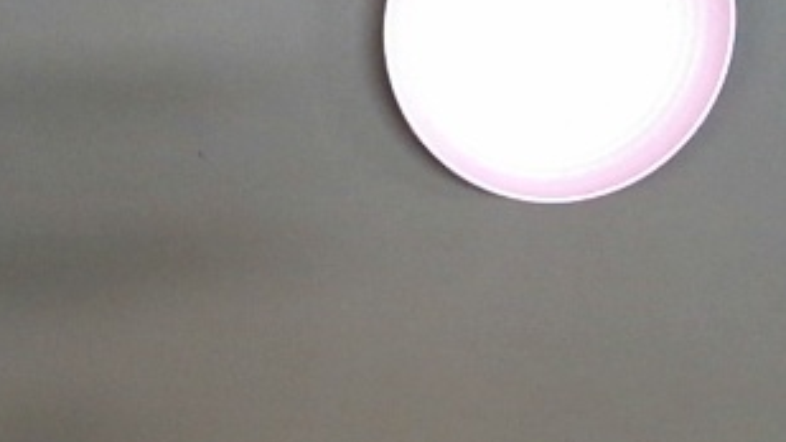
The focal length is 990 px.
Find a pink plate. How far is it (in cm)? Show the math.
Pixel: (558, 1)
Endpoints: (385, 25), (733, 25)
Apparent size = 733 - 385 = 348 px
True size ≈ 19.9 cm
Depth = focal length · true size / apparent size = 990 · 19.9 / 348 = 56.6 cm
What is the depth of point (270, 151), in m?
0.59
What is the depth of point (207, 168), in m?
0.59
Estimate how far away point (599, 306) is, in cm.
61.1
